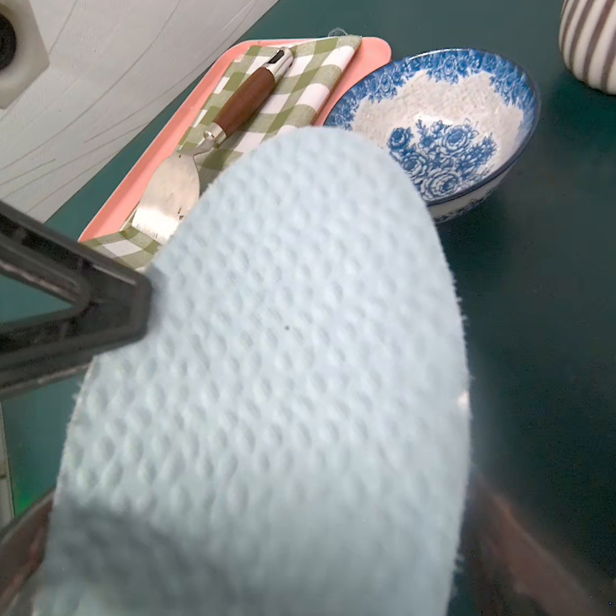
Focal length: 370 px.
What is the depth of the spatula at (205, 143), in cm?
36.3
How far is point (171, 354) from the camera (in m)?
0.082
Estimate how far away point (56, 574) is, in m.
0.071
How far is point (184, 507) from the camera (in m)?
0.072
